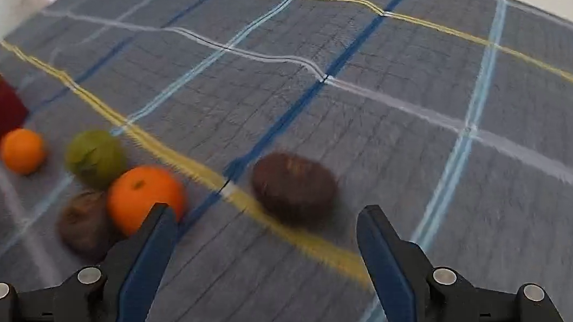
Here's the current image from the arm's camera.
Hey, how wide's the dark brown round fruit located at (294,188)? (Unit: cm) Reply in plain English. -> The dark brown round fruit located at (294,188) measures 4.0 cm across.
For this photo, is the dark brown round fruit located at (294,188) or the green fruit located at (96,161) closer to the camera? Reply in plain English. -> Comparing the dark brown round fruit located at (294,188) with the green fruit located at (96,161), the nearer to the camera is the dark brown round fruit.
